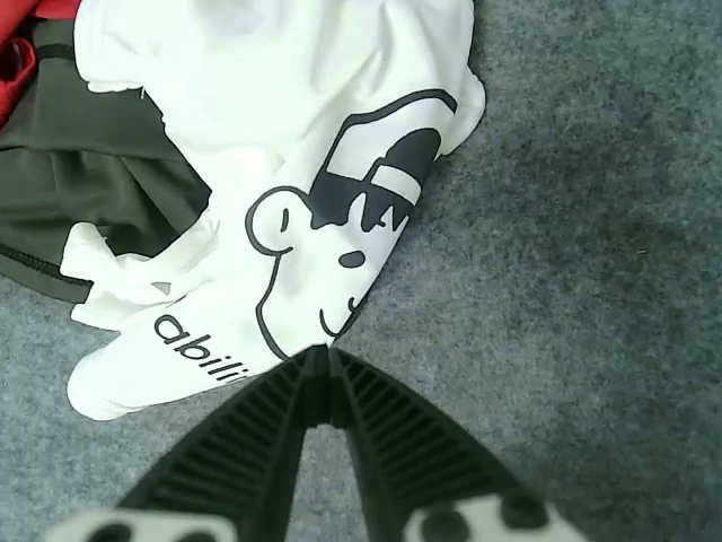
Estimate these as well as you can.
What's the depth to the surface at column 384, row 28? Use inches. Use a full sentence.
The surface at column 384, row 28 has a depth from the camera of 7.2 in.
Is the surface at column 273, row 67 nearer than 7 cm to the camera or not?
No
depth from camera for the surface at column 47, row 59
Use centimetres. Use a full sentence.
The camera sees the surface at column 47, row 59 at a depth of 22.2 cm.
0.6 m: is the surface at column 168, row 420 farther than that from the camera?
No
